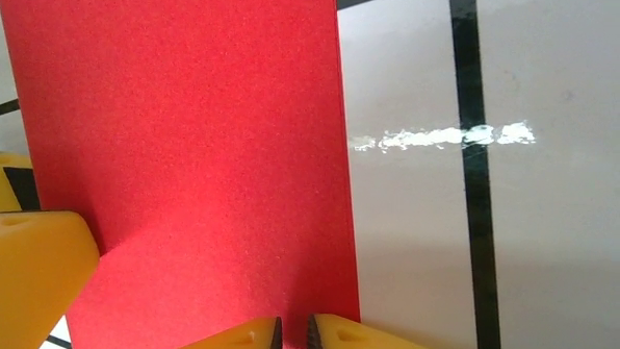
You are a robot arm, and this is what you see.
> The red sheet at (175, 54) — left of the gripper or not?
yep
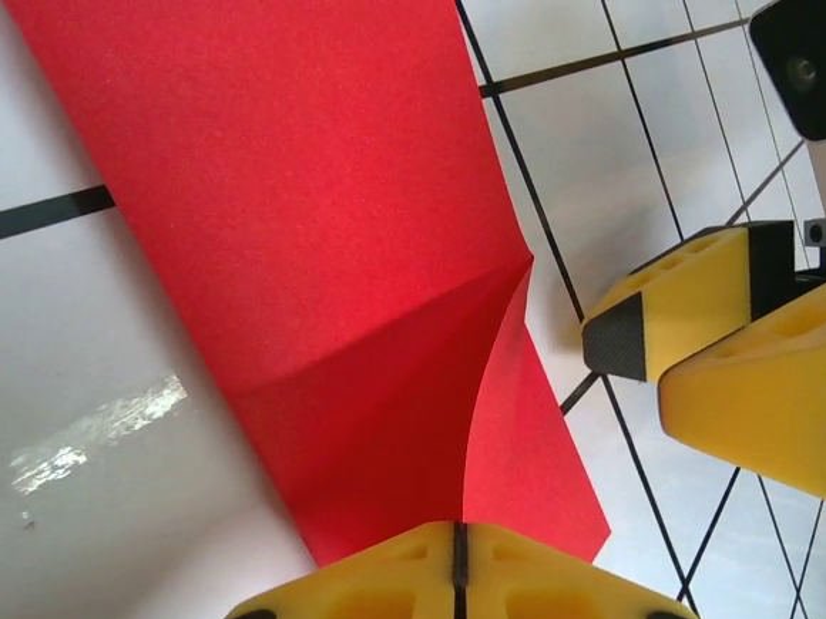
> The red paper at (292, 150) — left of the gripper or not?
yep
